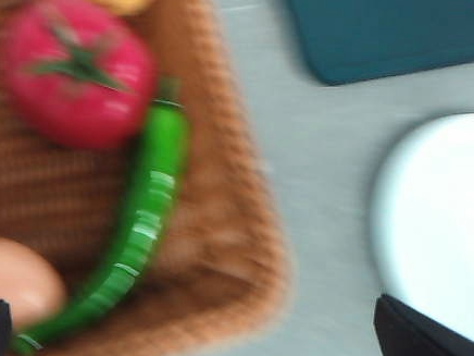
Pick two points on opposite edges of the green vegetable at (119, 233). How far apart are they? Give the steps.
True size ~ 14.6 cm
Opposite edges: (59, 338), (185, 120)
Apparent size = sqrt((185 - 59)**2 + (338 - 120)**2) = 252 px
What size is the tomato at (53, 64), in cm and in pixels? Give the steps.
True size ~ 8.3 cm
Opposite edges: (2, 45), (148, 101)
Apparent size = sqrt((148 - 2)**2 + (101 - 45)**2) = 156 px
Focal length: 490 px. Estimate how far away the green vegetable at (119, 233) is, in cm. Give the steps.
Distance from the camera = focal length * true size / apparent size = 490 * 14.6 / 252 = 28.4 cm
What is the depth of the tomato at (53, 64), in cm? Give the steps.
Distance from the camera = focal length * true size / apparent size = 490 * 8.3 / 156 = 26.1 cm
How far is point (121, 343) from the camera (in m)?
0.238
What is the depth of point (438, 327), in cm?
10.3
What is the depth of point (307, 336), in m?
0.321
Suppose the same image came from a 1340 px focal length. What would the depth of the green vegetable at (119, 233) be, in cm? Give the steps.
Distance from the camera = focal length * true size / apparent size = 1340 * 14.6 / 252 = 77.6 cm
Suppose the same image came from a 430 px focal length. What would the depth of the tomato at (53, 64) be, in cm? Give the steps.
Distance from the camera = focal length * true size / apparent size = 430 * 8.3 / 156 = 22.9 cm
